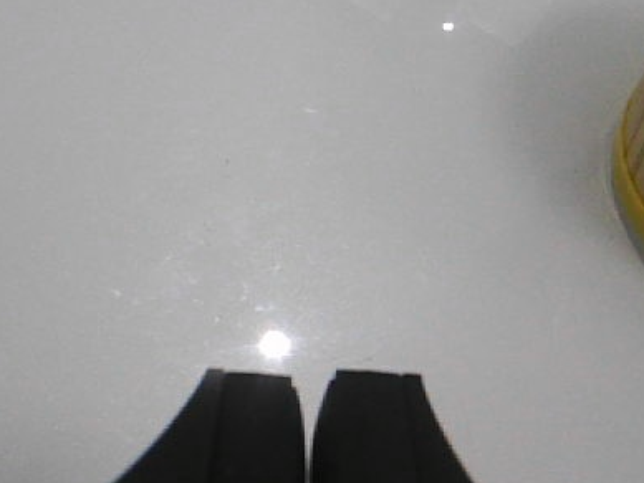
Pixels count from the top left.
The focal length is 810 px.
- camera range to point (x=244, y=43): 492 millimeters.
- point (x=426, y=0)/point (x=499, y=459) closer to camera: Point (x=499, y=459).
- farther from viewpoint point (x=472, y=278) vs point (x=313, y=90): Point (x=313, y=90).
- point (x=15, y=257) camera distance: 386 millimeters.
